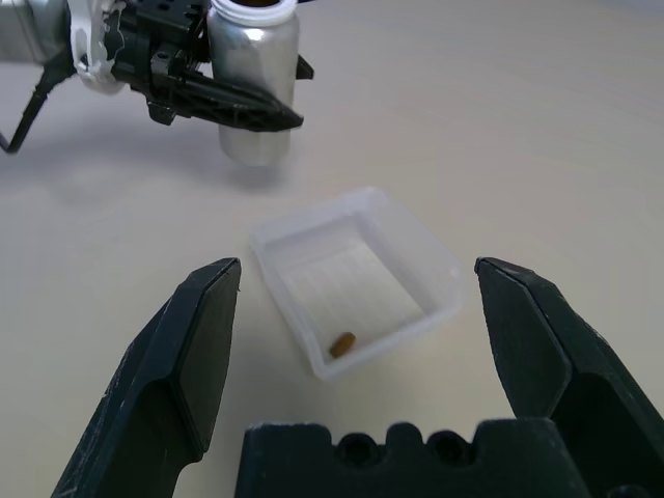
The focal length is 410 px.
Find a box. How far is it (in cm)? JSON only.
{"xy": [358, 281], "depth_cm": 28.5}
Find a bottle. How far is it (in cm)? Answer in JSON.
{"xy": [255, 56], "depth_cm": 23.4}
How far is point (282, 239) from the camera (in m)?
0.300
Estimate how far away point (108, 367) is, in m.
0.238
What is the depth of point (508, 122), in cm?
44.2
